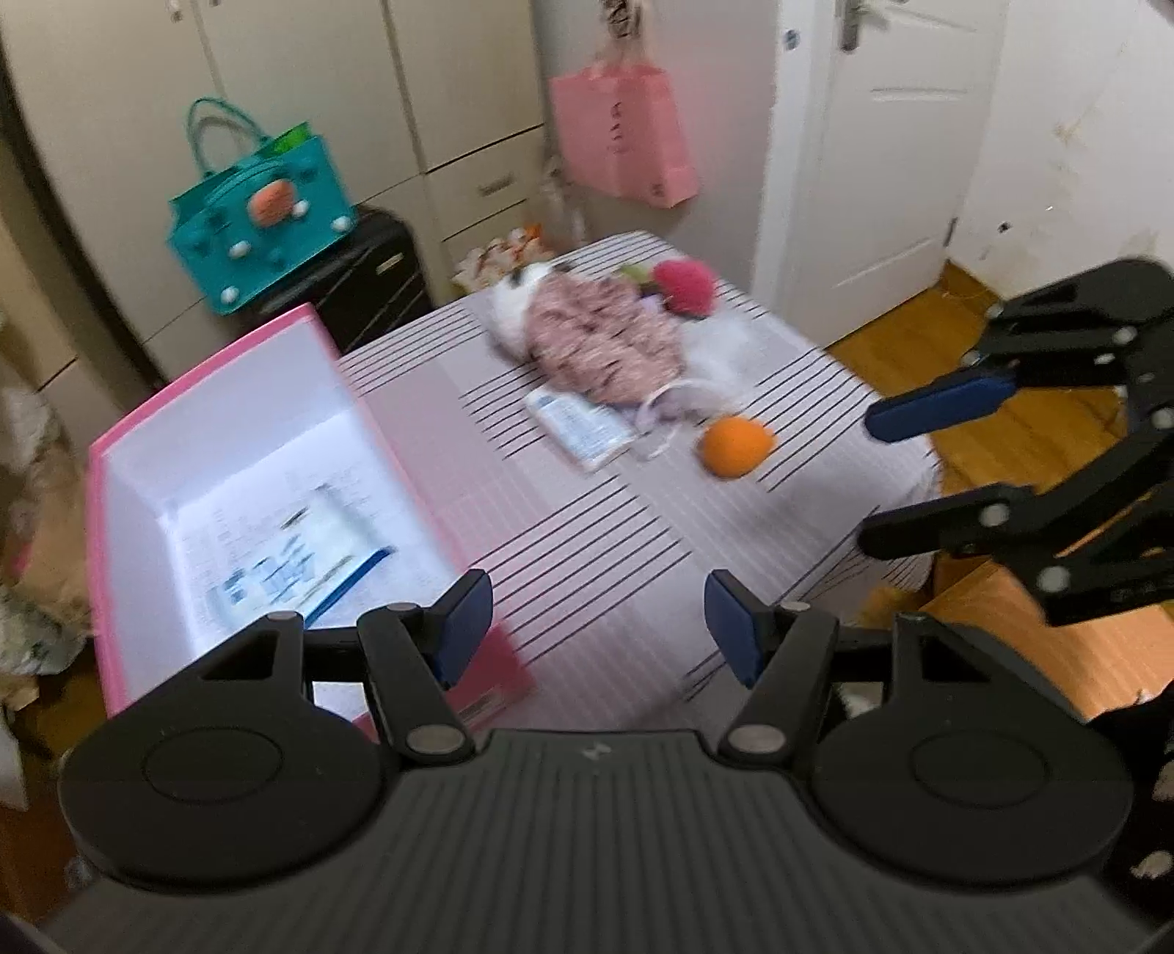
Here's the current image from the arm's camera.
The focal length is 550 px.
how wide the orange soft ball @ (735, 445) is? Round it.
4 centimeters
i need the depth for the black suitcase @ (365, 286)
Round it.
86 centimeters
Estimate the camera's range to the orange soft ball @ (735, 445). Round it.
34 centimeters
